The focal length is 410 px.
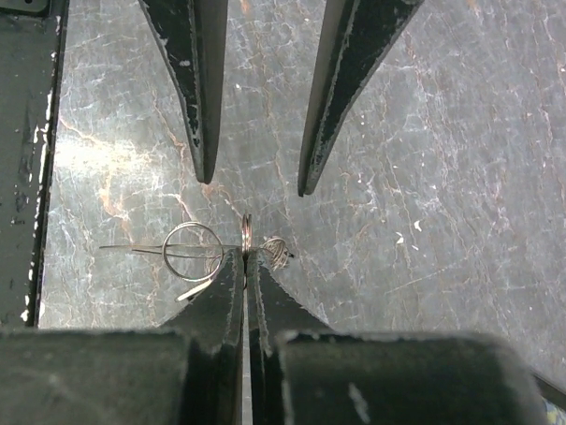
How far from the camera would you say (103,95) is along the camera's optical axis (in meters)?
0.353

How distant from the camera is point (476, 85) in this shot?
0.466 meters

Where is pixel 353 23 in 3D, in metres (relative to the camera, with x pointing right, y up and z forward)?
(0.016, 0.045, 0.097)

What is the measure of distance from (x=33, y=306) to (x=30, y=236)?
0.059 meters

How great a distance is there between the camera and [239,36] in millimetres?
396

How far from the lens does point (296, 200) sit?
1.283 ft

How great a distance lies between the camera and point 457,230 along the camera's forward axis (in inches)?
17.14

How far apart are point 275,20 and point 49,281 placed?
0.327 meters

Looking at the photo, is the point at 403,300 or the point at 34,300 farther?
the point at 403,300

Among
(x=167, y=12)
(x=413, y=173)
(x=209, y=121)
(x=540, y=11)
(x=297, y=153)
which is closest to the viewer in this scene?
(x=167, y=12)

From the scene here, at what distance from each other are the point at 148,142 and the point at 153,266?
112 mm

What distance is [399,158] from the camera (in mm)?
427

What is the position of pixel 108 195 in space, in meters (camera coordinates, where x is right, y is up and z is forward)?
(-0.154, 0.015, 0.344)

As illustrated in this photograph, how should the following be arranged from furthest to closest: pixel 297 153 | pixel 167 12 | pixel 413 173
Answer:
1. pixel 413 173
2. pixel 297 153
3. pixel 167 12

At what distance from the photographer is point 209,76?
0.112m

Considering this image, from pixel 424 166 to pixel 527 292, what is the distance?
0.175 meters

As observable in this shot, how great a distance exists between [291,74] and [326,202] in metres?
0.133

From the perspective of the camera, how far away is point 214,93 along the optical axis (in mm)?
123

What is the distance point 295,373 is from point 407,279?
1.314 feet

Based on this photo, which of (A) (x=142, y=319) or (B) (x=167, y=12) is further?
(A) (x=142, y=319)

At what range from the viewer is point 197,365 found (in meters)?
0.042

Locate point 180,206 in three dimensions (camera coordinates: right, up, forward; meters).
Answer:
(-0.094, 0.006, 0.360)

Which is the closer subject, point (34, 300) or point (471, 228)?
point (34, 300)
